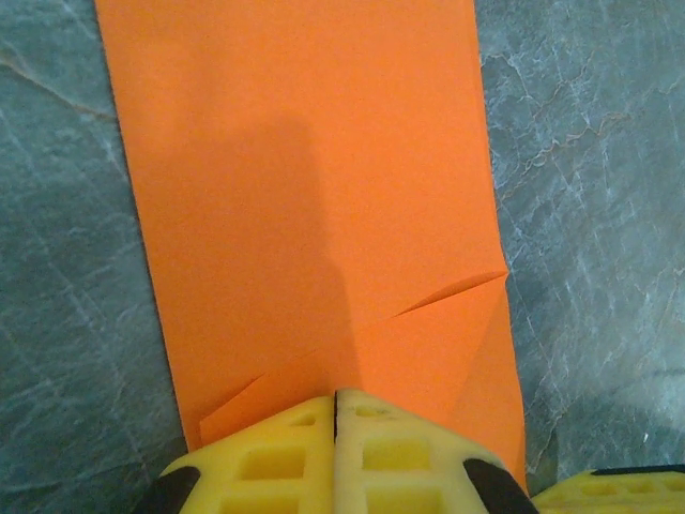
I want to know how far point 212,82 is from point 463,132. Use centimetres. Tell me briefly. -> The Euclidean distance from point 212,82 to point 463,132 measures 7 cm.
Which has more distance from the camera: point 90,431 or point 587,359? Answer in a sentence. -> Between point 587,359 and point 90,431, the one lying at greater depth is point 587,359.
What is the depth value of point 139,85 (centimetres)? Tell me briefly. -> The picture puts point 139,85 at a depth of 7 cm.
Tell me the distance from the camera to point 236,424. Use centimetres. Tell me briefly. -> The distance from the camera to point 236,424 is 8 cm.
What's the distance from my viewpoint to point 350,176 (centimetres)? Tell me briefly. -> Along the camera's viewing axis, point 350,176 is 10 cm out.
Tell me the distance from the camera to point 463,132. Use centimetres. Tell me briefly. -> The scene depth at point 463,132 is 12 cm.
